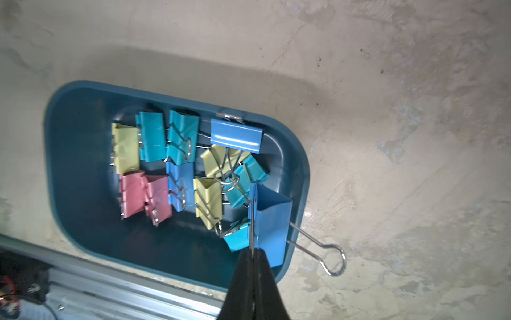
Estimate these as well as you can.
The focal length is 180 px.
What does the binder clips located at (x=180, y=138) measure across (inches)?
about 1.3 inches
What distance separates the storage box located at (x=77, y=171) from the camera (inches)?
about 7.7 inches
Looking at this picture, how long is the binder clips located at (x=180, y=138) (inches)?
about 2.0 inches
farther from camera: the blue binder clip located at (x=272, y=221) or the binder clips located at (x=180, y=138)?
the binder clips
